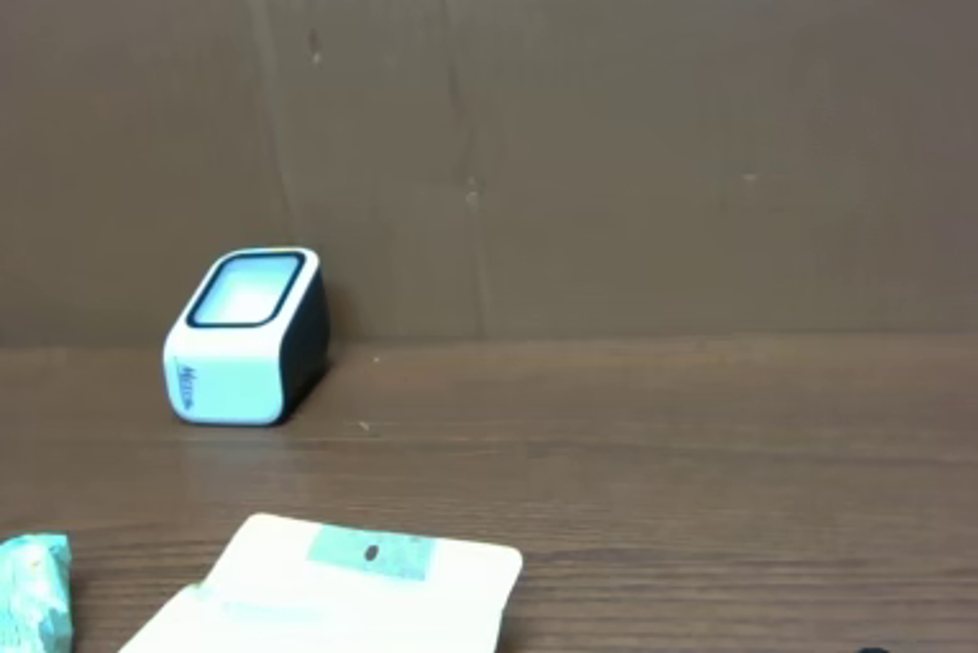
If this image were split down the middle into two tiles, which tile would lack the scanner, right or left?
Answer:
Right
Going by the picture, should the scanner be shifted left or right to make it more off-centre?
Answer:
Left
